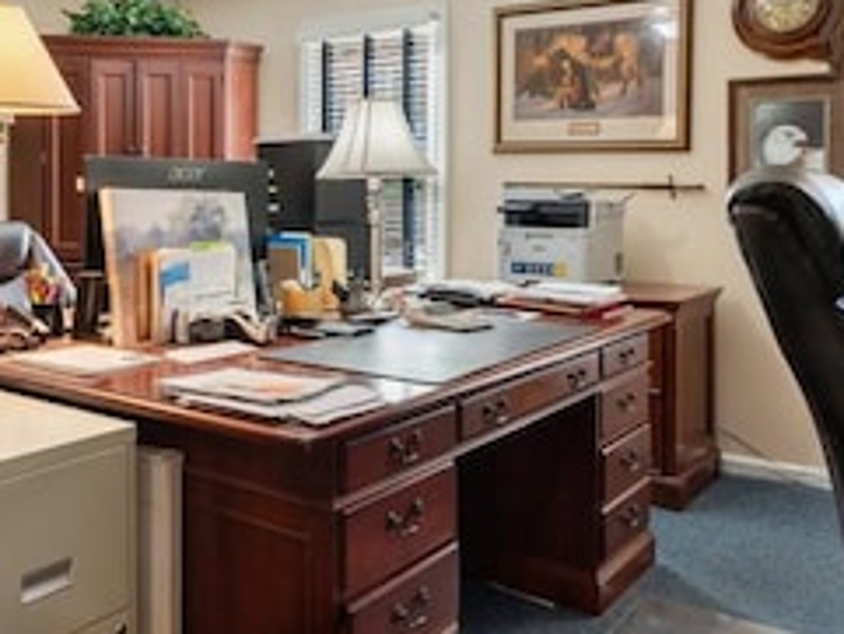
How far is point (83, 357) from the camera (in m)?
2.04
